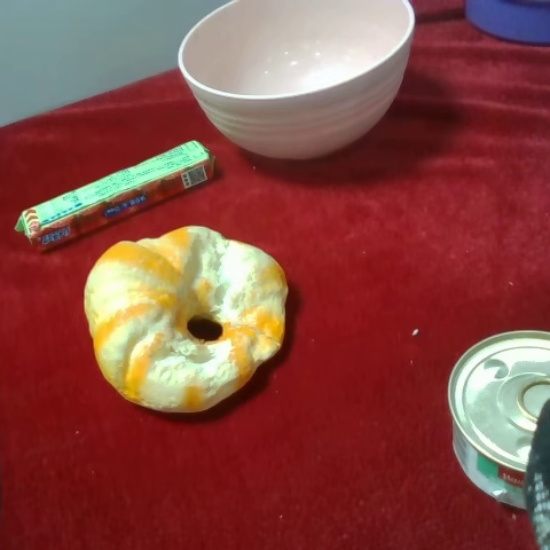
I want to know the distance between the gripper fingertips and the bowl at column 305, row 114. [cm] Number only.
30.4
